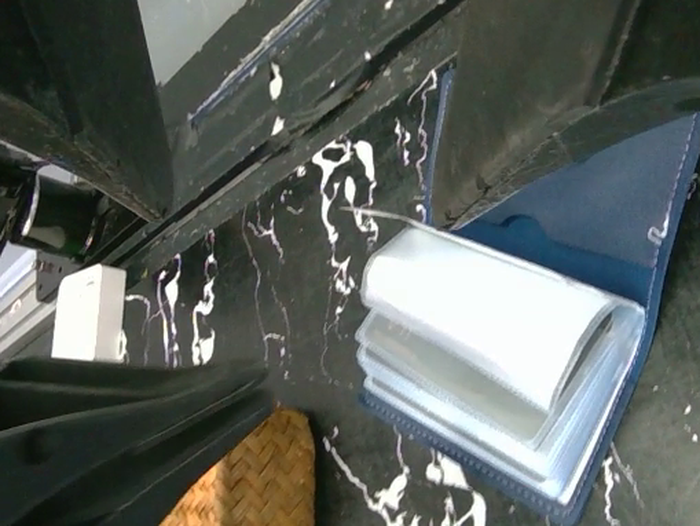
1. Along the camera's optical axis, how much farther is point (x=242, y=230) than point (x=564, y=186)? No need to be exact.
about 15 cm
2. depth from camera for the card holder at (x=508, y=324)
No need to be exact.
about 22 cm
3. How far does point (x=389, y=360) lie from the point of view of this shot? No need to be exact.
about 25 cm
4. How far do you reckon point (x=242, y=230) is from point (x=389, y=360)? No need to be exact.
about 17 cm
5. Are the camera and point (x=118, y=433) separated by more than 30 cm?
no
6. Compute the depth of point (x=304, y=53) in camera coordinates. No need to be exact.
about 38 cm
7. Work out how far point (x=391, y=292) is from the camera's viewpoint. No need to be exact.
about 25 cm
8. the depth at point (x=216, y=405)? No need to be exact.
about 17 cm
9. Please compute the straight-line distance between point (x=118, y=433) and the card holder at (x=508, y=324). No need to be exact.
about 14 cm
